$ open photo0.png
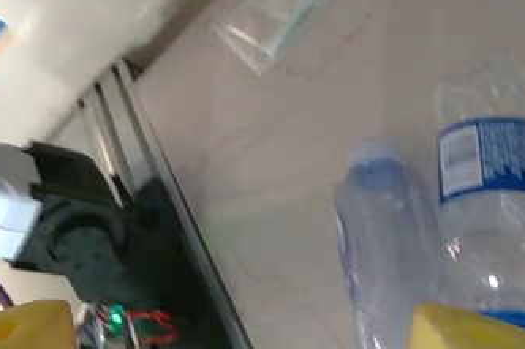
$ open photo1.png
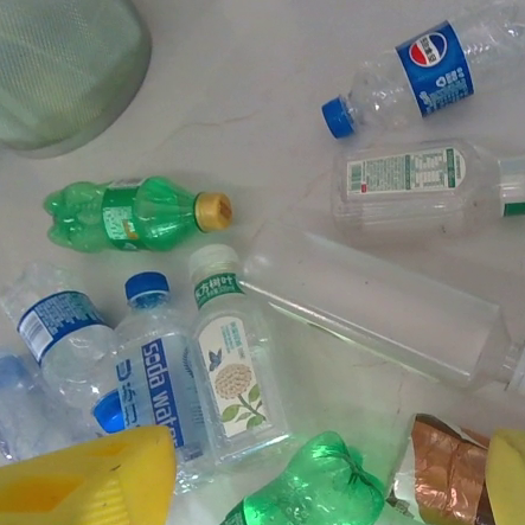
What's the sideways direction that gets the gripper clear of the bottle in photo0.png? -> Left.
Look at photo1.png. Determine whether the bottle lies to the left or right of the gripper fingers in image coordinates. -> Left.
